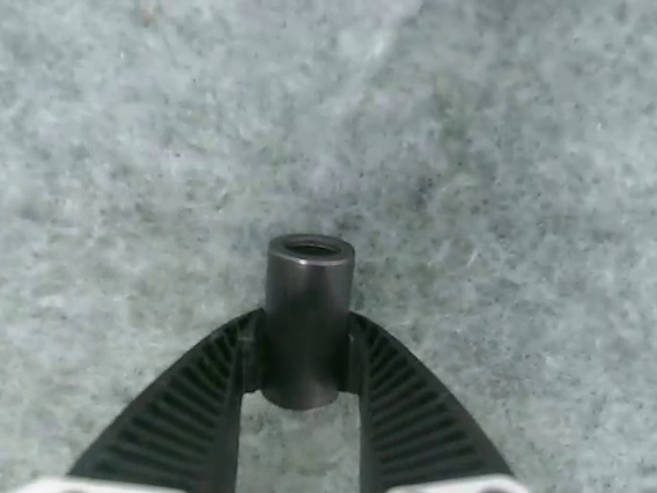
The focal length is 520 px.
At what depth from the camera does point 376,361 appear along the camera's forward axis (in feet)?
0.368

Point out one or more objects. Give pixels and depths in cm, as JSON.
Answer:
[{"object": "dark sleeve", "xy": [309, 296], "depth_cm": 11.3}]

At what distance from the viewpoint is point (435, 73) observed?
0.127 meters

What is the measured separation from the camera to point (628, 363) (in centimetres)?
14.5

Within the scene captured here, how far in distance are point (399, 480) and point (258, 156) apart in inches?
3.07

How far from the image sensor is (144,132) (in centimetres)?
12.3

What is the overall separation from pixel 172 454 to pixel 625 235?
121 mm

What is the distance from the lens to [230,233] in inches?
5.07

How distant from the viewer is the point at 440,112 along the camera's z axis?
0.129 m

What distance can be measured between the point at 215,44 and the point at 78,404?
9.3 centimetres

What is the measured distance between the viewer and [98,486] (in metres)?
0.074

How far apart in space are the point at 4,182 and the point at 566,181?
0.137 meters

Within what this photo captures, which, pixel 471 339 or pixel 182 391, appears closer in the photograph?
pixel 182 391

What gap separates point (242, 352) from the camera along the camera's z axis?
116 millimetres

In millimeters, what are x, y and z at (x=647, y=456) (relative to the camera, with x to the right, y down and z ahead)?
(90, 60, 151)

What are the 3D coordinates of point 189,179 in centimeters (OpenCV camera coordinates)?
(-3.4, -1.6, 12.6)
